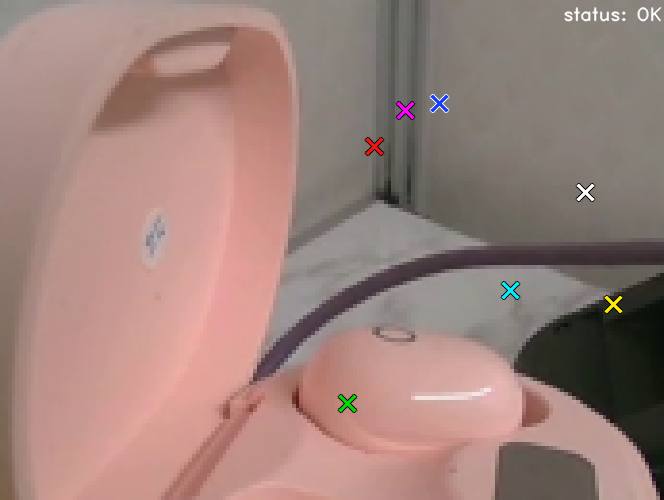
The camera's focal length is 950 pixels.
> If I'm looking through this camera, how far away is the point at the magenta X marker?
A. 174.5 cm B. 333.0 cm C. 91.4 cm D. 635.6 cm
C. 91.4 cm
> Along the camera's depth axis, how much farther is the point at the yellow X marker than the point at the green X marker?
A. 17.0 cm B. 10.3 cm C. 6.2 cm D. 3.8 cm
A. 17.0 cm
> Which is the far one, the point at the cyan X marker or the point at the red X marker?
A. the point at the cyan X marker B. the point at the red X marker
B. the point at the red X marker
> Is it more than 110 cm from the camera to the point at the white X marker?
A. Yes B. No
B. No
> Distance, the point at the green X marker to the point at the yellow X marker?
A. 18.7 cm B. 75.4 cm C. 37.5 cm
A. 18.7 cm
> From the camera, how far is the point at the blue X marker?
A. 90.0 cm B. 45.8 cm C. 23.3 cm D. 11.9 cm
A. 90.0 cm
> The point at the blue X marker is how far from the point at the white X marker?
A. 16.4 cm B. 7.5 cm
A. 16.4 cm
